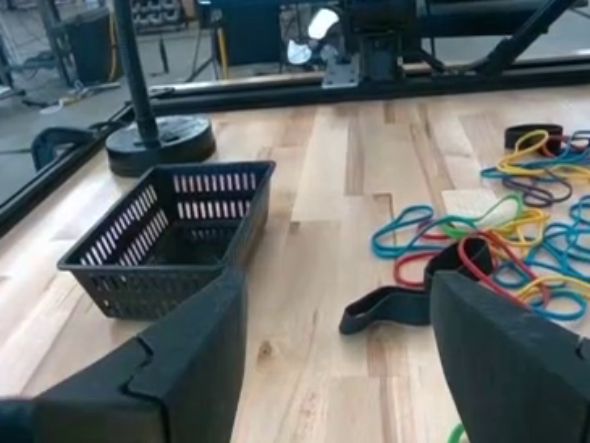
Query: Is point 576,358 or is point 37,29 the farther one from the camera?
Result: Point 37,29
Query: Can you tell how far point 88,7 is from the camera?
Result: Approximately 356.1 centimetres
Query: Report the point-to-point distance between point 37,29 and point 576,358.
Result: Approximately 427.0 centimetres
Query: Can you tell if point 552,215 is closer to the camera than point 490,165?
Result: Yes
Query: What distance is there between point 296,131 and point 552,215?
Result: Approximately 31.2 centimetres
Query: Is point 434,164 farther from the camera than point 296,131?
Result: No
